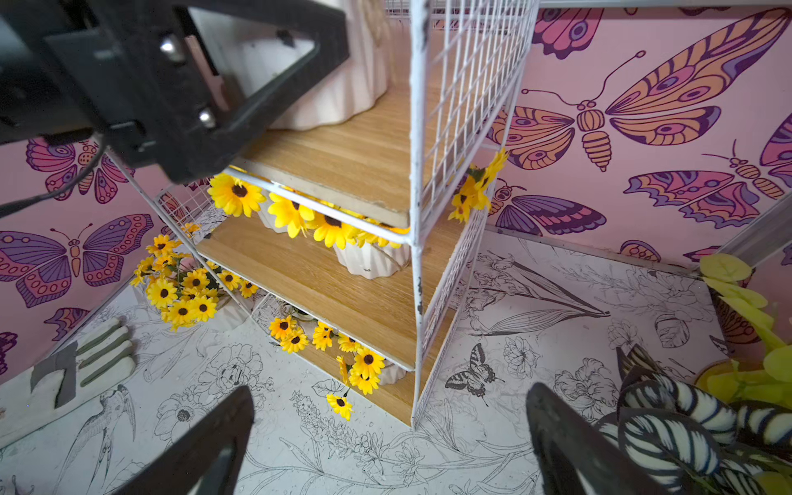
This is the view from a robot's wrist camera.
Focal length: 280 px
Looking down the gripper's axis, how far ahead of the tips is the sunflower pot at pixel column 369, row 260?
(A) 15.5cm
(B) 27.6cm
A
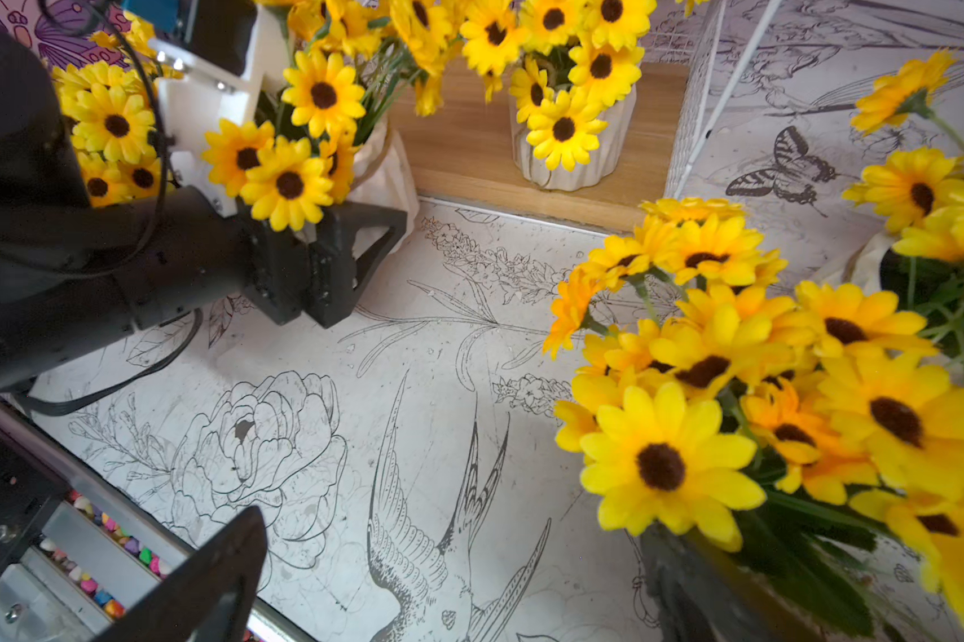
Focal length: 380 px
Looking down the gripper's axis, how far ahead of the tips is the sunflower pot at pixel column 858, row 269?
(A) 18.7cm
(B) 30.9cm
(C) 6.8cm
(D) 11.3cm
D
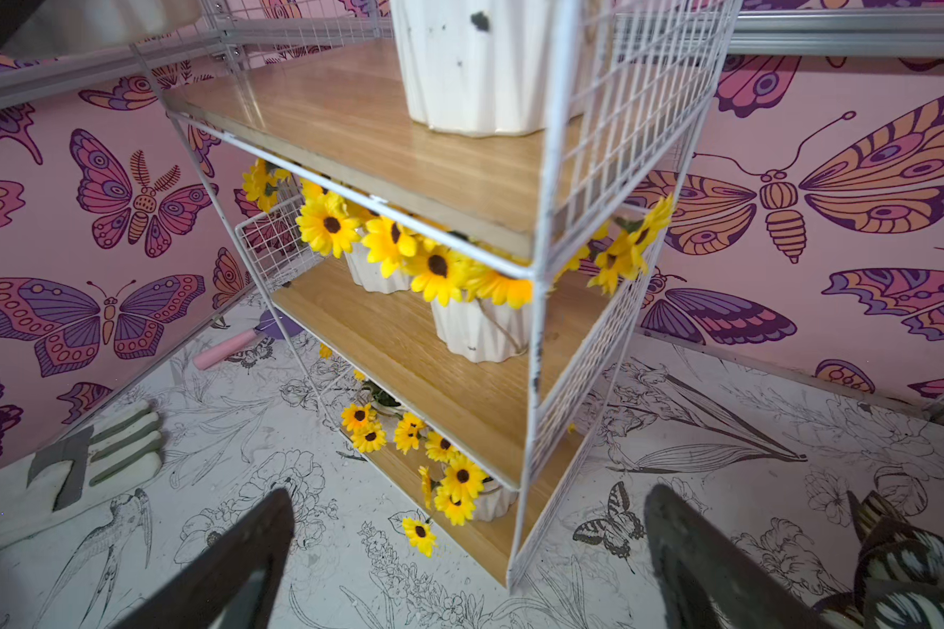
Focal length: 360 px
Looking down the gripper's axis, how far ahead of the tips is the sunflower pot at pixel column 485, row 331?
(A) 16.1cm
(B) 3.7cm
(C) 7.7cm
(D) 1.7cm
A
